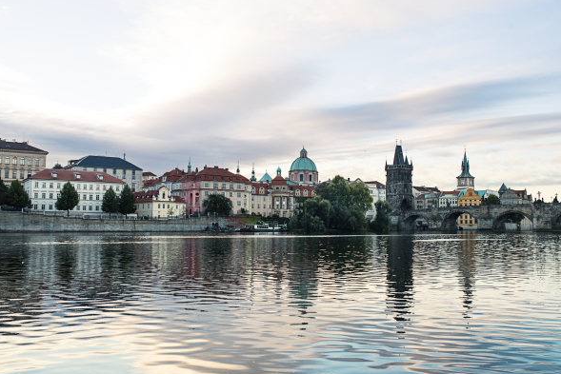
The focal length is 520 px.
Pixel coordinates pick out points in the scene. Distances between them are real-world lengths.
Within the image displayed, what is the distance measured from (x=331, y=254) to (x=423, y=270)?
14.8 metres

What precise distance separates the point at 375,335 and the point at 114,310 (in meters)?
8.76

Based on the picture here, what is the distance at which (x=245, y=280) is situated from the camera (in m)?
26.3

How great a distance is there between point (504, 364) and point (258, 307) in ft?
29.3

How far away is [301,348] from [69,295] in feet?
39.8

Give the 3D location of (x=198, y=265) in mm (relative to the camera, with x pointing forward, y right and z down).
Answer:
(34779, -5467, 5220)

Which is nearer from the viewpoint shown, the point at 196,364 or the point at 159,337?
the point at 196,364

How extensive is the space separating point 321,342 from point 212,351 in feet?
9.11

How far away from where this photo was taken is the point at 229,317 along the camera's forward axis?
53.0ft

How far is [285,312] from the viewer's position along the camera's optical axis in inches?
675

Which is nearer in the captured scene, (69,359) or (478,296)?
(69,359)

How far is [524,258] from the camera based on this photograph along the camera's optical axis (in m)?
42.1

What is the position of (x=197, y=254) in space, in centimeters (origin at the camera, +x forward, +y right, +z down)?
(4526, -720, 588)

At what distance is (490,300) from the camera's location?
19.8m

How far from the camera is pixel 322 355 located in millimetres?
11811

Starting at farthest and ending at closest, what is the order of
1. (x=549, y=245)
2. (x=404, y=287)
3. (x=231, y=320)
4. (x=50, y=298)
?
(x=549, y=245), (x=404, y=287), (x=50, y=298), (x=231, y=320)

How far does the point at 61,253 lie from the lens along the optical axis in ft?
146

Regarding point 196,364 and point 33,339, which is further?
point 33,339

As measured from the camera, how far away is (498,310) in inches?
690

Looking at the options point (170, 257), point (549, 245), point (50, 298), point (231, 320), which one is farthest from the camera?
point (549, 245)

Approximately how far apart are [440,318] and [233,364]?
7934mm

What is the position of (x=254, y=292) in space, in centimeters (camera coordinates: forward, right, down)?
(2184, -108, 444)

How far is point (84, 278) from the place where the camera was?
26549mm
